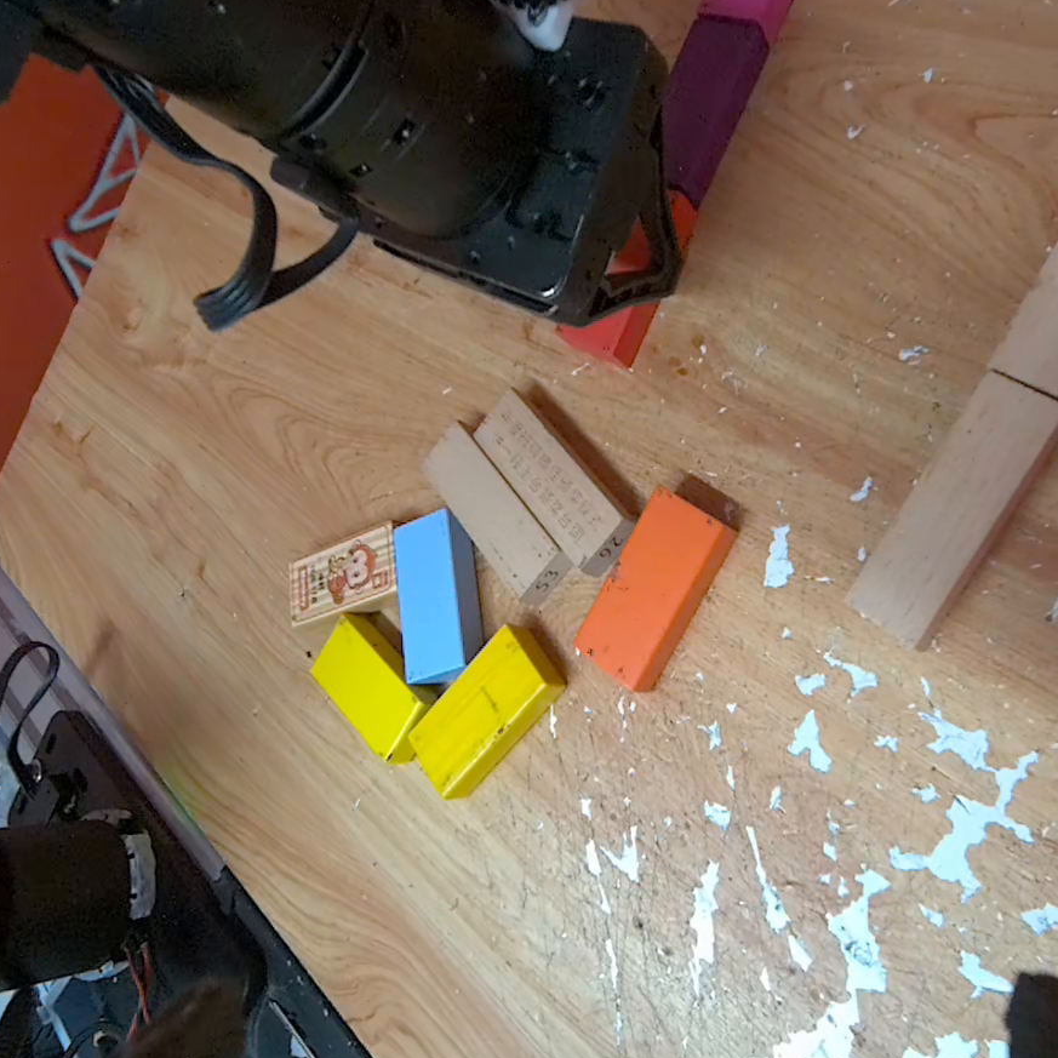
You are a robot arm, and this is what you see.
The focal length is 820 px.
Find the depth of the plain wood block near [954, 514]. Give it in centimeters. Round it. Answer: 23
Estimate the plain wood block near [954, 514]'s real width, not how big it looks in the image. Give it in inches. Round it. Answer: 1
